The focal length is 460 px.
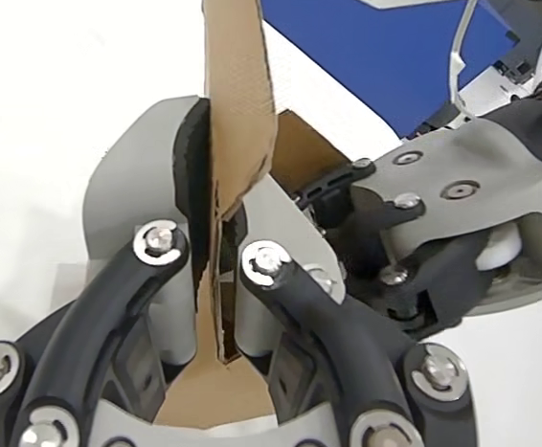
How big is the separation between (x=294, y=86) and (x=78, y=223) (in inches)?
14.13

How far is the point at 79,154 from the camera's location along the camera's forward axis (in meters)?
0.272

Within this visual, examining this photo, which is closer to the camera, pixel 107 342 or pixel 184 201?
pixel 107 342

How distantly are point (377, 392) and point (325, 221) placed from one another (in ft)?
0.383

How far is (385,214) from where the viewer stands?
163mm

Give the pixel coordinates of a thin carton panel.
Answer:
(237,85)

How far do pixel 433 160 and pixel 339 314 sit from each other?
112mm

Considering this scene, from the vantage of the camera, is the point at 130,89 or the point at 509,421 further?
the point at 509,421

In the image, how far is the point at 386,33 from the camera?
3.194ft

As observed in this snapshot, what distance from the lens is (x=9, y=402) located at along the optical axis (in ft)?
0.254

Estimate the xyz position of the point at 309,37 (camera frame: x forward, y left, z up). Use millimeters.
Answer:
(998, -91, 415)

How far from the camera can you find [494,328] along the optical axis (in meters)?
2.017

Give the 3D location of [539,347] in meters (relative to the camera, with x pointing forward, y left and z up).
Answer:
(2.197, -1.155, -0.528)

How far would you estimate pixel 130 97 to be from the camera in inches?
13.10

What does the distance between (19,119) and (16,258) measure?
94 millimetres

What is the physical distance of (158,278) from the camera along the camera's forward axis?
3.55 inches

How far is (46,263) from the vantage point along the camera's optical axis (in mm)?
223
